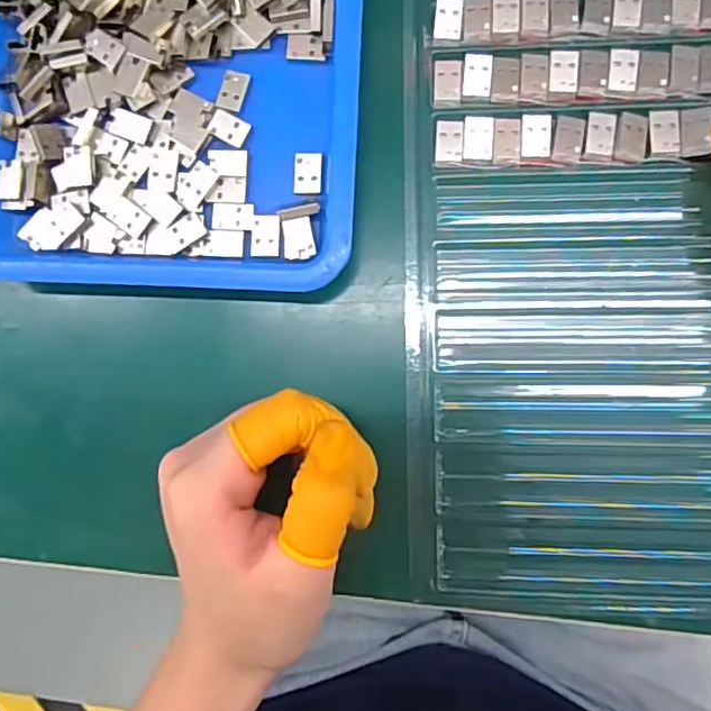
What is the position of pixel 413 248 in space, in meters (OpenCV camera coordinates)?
(0.025, -0.047, 0.284)

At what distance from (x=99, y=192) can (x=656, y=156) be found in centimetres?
23.9

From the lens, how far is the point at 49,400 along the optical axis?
294 millimetres

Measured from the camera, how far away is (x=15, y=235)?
0.947 feet

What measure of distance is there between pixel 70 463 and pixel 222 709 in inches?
4.67

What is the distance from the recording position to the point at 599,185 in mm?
278

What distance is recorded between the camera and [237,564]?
219 millimetres

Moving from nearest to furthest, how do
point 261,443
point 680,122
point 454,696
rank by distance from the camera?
point 261,443 < point 680,122 < point 454,696

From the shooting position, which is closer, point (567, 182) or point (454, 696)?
point (567, 182)

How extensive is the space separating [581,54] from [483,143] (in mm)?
56

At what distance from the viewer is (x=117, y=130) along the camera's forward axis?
0.941 feet

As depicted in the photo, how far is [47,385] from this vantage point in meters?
0.29

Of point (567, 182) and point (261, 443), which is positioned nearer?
point (261, 443)

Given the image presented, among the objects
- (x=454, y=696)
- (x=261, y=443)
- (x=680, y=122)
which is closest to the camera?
(x=261, y=443)

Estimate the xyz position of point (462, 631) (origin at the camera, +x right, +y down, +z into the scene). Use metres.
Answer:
(0.069, 0.178, 0.454)

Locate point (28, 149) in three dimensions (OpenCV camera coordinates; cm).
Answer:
(-14.8, -9.3, 28.8)

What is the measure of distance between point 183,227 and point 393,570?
17.0 cm

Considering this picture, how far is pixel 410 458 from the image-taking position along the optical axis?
284 millimetres

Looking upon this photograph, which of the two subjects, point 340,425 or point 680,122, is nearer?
point 340,425

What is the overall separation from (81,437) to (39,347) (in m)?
0.04

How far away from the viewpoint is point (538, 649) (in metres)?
0.44

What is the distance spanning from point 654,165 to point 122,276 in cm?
23.0

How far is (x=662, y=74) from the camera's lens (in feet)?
0.89
